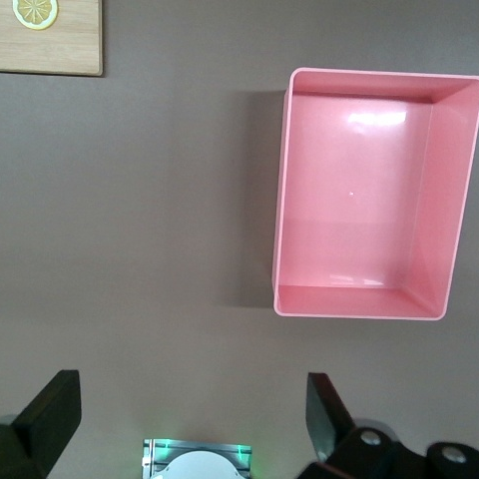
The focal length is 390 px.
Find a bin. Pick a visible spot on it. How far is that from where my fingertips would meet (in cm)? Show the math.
Where the fingertips would meet: at (197, 381), depth ≈ 16.4 cm
Bin: at (282, 199), depth ≈ 50.5 cm
Forward = object depth − fingertip depth = 50.5 − 16.4 = 34.1 cm
Right of the fingertips ≈ 8.9 cm
Down from the fingertips ≈ -11.5 cm
Straight-line distance = √(forward² + right² + down²) = √(34.1² + 8.9² + (-11.5)²) = 37.1 cm
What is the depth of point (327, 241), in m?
0.610
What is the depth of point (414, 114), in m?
0.567
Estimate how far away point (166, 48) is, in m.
0.549
